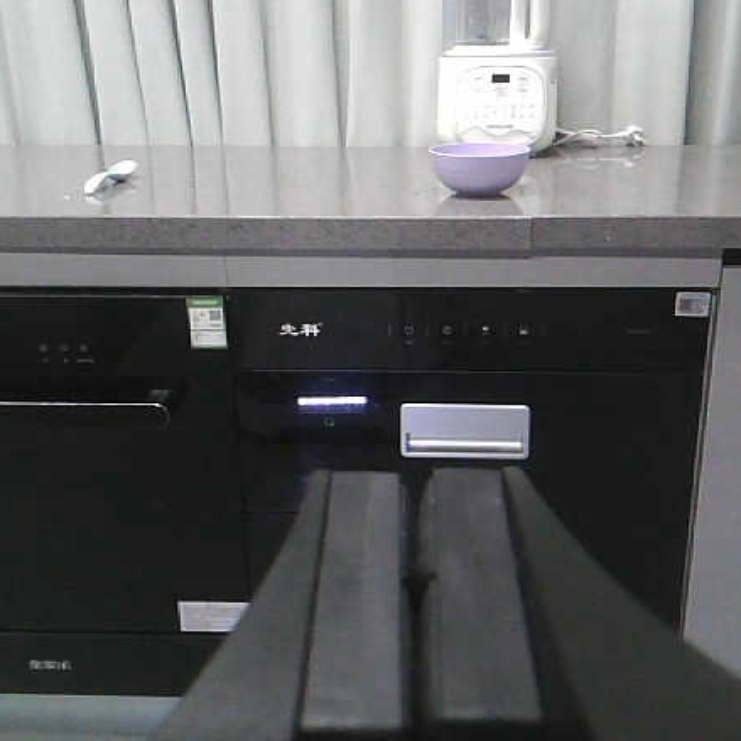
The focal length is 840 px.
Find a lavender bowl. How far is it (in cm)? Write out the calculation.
Location: (473, 167)
Edge pixels: (434, 169), (524, 169)
Size in the image = 524 - 434 = 90 px
True size: about 11.4 cm
Depth = focal length * true size / size in the image = 840 * 11.4 / 90 = 106.4 cm
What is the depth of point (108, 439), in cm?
108.6
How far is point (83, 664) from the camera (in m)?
1.202
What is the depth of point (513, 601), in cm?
8.5
